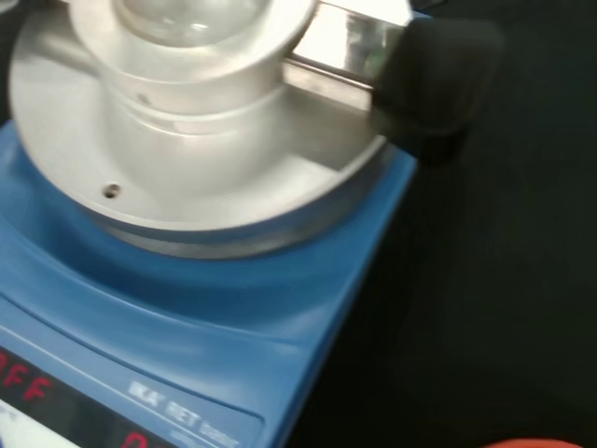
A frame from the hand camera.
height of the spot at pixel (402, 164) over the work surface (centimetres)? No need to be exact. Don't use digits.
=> six centimetres
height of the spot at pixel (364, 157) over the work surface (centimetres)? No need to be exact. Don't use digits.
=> nine centimetres
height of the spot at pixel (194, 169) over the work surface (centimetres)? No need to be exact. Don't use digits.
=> nine centimetres
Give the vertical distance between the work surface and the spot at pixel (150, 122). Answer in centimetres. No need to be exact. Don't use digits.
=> ten centimetres
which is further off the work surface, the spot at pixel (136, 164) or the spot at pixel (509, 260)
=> the spot at pixel (136, 164)
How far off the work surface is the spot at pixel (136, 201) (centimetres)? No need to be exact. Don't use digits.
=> nine centimetres
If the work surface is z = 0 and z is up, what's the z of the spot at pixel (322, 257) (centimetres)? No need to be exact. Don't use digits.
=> six centimetres
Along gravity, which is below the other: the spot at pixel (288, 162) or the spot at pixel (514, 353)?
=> the spot at pixel (514, 353)
